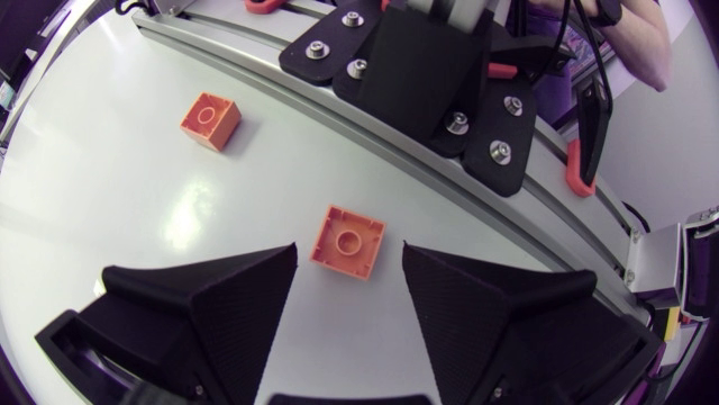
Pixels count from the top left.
What's the camera-distance offset of point column 142, row 132 beyond point column 413, row 12? Tell me briefly. Answer: By about 8.5 cm.
How far into the scene is point column 253, row 226, counting from the camera? Tell me briefly. Answer: I'd say 14.9 cm.
Report the depth value at point column 188, row 159. Tell me briefly. Answer: Its depth is about 16.2 cm.
depth of point column 331, row 82
Tell me briefly. Answer: It's 13.5 cm away.
